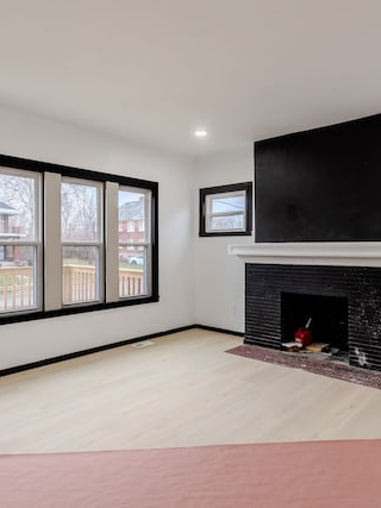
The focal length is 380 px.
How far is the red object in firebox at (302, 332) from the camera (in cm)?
472.7
